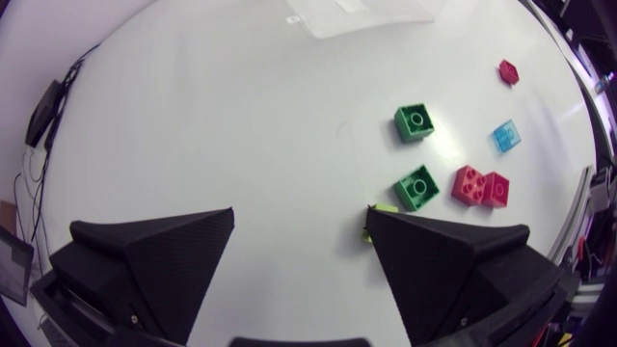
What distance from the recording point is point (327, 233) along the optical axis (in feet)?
0.617

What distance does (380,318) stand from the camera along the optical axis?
0.513 feet

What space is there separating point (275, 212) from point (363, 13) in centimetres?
30.4

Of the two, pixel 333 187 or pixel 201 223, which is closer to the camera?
pixel 201 223

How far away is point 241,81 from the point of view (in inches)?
9.71

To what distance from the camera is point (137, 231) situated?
4.6 centimetres

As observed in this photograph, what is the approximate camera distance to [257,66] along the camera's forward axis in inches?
9.91

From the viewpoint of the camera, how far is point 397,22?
0.263 m

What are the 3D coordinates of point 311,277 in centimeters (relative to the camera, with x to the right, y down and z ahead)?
(1.1, 10.9, 17.7)

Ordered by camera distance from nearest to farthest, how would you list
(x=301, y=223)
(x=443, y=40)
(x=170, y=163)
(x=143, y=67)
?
1. (x=301, y=223)
2. (x=170, y=163)
3. (x=443, y=40)
4. (x=143, y=67)

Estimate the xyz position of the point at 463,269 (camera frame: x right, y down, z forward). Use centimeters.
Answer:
(4.2, 2.9, 3.9)

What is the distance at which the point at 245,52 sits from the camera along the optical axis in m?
0.262

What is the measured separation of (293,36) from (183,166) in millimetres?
216

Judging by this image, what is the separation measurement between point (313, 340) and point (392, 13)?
44.4 cm

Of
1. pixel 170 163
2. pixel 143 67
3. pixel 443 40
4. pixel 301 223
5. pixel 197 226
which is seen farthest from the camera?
pixel 143 67

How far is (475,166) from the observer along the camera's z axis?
0.191 m

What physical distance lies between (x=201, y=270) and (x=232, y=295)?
0.142 m

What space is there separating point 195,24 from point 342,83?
28.6 centimetres

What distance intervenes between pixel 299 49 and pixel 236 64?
83 millimetres

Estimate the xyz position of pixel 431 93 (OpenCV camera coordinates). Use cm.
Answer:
(15.9, -7.6, 22.1)

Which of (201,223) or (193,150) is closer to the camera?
(201,223)

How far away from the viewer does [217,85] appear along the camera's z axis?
9.80 inches

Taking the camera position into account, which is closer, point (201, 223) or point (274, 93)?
point (201, 223)
